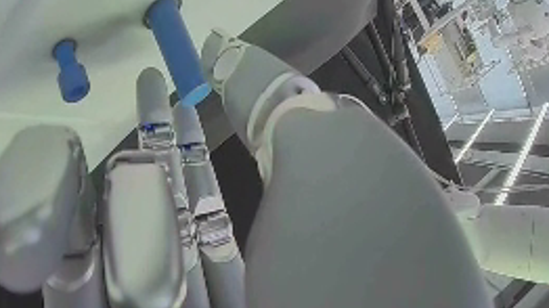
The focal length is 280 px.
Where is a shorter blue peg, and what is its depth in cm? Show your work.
Position in the image: (70, 66)
Edge pixels: (63, 38), (78, 101)
Apparent size = √((78 − 63)² + (101 − 38)²) = 65 px
True size ≈ 2.5 cm
Depth = focal length × true size / apparent size = 280 × 2.5 / 65 = 10.8 cm
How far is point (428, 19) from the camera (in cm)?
276.4
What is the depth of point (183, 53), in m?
0.123
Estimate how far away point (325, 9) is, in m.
0.320
